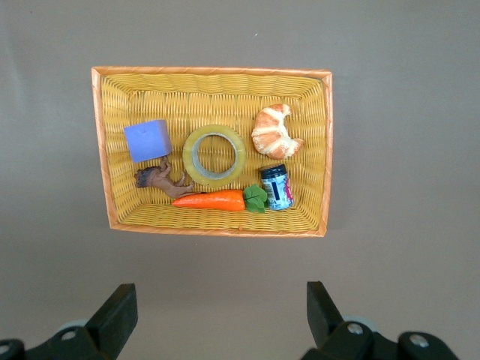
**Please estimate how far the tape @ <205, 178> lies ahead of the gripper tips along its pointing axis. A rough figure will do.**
about 37 centimetres

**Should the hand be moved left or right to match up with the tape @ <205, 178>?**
left

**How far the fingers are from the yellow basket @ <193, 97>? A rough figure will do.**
about 43 centimetres

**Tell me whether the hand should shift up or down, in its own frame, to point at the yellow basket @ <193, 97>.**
up

